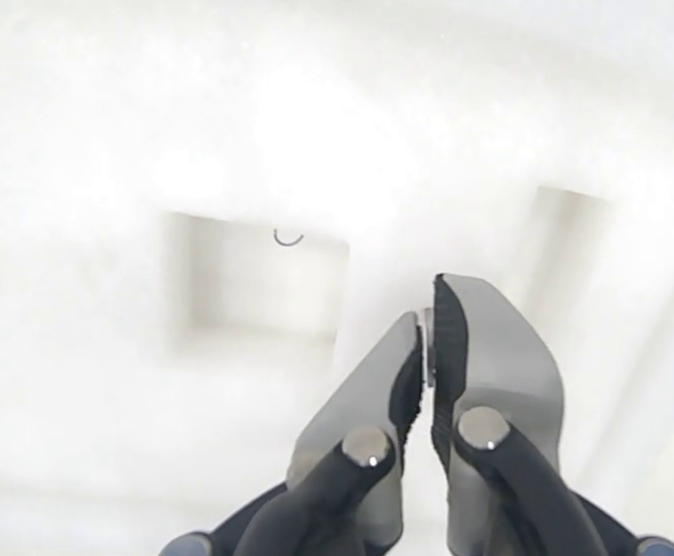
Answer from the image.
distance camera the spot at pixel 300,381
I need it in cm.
approximately 18.7cm
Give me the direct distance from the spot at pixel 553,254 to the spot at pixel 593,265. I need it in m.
approximately 0.015m
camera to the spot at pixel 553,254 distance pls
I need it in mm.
approximately 152mm
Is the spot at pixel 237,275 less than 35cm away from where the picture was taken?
yes
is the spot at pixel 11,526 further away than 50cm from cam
no
